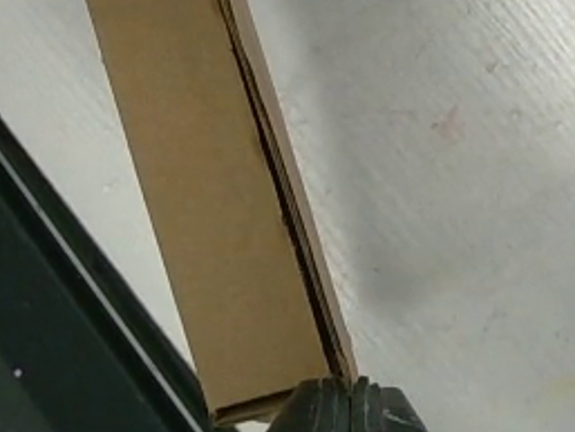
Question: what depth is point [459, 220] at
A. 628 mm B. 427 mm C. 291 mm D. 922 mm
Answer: C.

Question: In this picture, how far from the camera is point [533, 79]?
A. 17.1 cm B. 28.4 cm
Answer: B.

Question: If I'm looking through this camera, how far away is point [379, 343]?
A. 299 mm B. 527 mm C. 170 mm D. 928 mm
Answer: A.

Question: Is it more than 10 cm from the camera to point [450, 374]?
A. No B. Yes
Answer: B.

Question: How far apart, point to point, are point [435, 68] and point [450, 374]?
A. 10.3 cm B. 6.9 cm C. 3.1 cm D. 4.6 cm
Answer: A.

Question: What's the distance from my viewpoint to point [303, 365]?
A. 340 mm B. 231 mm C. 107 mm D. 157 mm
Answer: D.

